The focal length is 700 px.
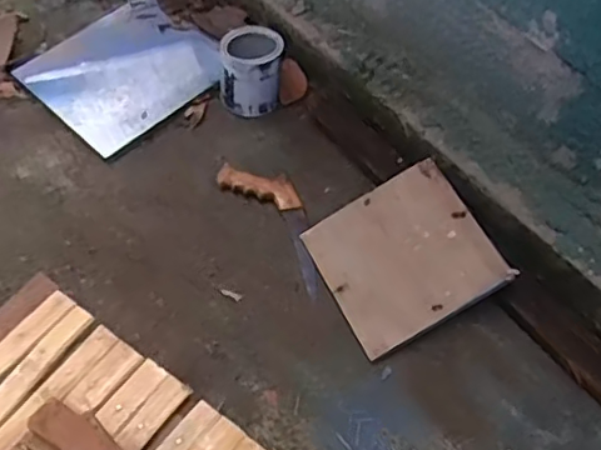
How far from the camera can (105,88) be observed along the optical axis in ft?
4.447

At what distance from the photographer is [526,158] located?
1.059 metres

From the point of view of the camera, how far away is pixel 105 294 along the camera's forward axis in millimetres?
1142

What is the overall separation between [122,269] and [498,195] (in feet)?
2.032

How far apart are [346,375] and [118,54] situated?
791 millimetres

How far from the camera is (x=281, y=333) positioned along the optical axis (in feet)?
3.549

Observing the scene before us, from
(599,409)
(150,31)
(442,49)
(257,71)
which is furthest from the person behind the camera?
(150,31)

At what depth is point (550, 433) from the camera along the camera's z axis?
0.970 m

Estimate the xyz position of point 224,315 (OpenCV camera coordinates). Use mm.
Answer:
(-120, 144, 1111)

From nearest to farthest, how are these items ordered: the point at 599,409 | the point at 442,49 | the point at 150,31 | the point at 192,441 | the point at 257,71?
the point at 192,441 < the point at 599,409 < the point at 442,49 < the point at 257,71 < the point at 150,31

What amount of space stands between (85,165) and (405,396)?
0.695 m

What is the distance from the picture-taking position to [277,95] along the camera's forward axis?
1.297 m

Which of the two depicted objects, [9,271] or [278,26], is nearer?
[9,271]

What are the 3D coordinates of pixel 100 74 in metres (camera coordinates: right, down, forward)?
(-0.381, -0.288, 1.378)

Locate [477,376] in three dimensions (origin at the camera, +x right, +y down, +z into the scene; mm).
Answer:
(264, 227, 1019)

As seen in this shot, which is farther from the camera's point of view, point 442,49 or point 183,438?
point 442,49

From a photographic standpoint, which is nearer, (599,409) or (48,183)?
(599,409)

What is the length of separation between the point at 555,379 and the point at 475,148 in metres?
0.377

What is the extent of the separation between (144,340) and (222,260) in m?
0.179

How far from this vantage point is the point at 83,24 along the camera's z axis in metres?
1.495

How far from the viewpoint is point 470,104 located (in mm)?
1111

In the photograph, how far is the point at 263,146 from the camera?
1.269 m

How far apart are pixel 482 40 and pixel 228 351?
598 millimetres
